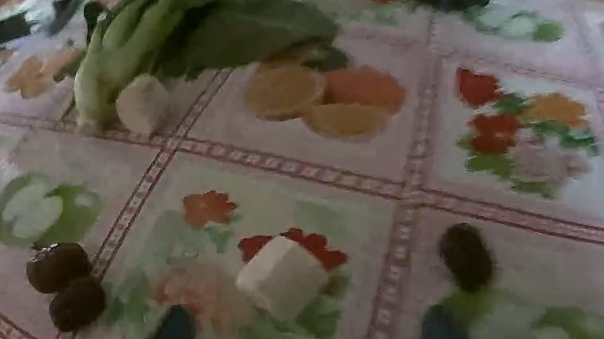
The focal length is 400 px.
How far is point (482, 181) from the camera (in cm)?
17.4
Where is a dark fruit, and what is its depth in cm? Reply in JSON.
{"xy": [465, 257], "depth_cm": 13.9}
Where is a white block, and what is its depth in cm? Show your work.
Pixel: (282, 278)
Opposite edges: (256, 254), (309, 303)
Size in pixels = √((309 - 256)² + (303 - 254)²) = 72 px
Actual size ≈ 2.5 cm
Depth = focal length × actual size / size in pixels = 400 × 2.5 / 72 = 13.9 cm
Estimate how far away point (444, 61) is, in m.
0.23
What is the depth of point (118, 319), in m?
0.14
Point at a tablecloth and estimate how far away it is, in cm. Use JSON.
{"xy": [535, 230], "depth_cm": 15.7}
